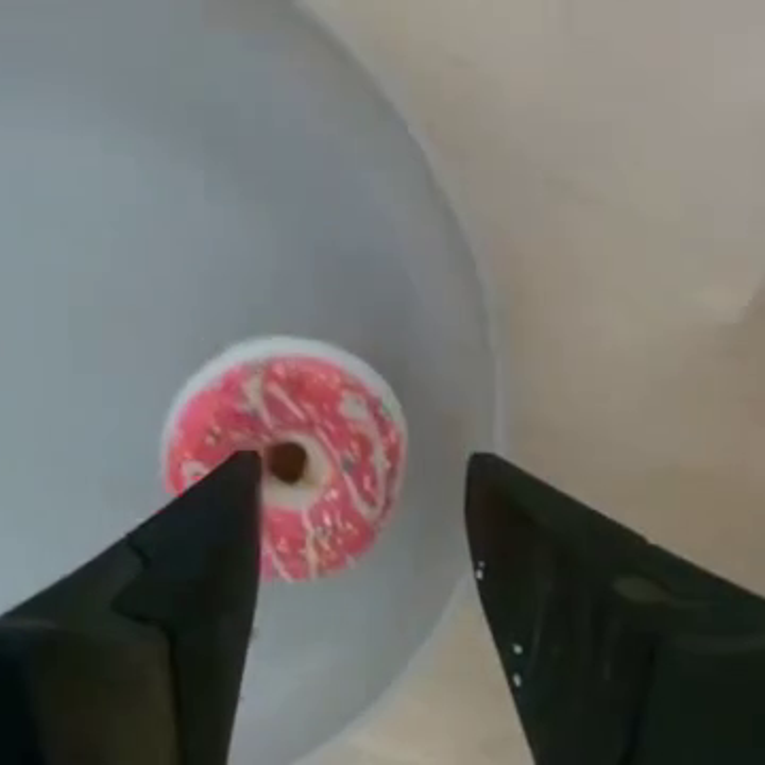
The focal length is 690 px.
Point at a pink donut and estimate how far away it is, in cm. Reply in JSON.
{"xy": [290, 400], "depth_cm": 12.4}
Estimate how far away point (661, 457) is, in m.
0.153
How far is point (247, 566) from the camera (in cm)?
8.8
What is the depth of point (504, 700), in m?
0.169
